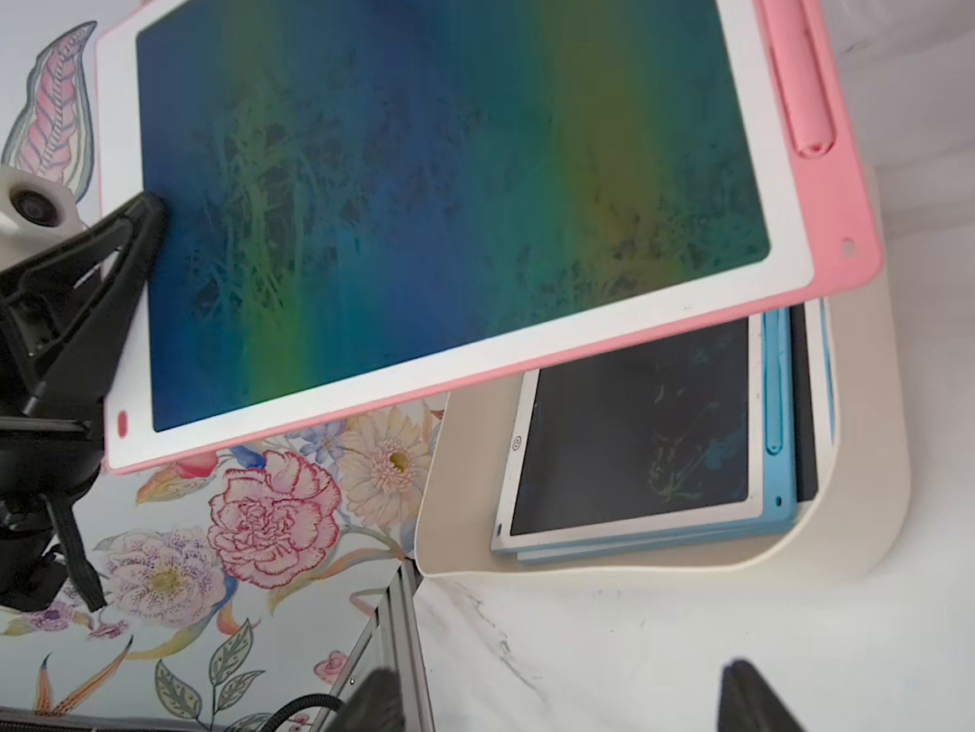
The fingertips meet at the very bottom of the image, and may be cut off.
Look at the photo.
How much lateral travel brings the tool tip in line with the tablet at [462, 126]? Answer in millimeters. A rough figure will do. 30 mm to the left
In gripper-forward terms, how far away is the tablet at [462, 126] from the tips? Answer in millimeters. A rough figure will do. 129 mm
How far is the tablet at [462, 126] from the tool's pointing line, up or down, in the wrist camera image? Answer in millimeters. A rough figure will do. 78 mm up
